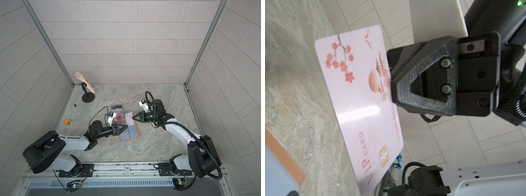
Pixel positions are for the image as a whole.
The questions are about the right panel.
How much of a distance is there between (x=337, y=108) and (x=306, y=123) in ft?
0.689

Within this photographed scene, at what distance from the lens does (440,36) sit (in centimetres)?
18.0

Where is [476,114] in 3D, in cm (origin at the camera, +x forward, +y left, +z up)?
(17.1, -6.8, -1.4)

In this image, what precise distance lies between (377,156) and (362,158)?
14 millimetres

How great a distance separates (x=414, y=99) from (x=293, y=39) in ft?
1.013

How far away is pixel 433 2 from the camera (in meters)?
0.169

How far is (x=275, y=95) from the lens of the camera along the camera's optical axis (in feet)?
0.687

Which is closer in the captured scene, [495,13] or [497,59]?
[497,59]

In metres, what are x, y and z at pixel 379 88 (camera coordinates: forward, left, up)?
(0.109, 0.012, 0.006)

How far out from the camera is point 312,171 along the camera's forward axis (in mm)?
226

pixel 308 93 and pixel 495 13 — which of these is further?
pixel 308 93

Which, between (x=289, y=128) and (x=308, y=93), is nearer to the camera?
(x=289, y=128)

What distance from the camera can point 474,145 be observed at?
748 mm

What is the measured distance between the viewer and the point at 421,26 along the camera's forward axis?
182 mm

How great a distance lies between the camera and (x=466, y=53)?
178mm

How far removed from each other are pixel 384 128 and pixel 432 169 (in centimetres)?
35.0

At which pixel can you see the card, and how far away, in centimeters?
[355,110], 9.1 centimeters

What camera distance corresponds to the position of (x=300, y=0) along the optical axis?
1.347 ft
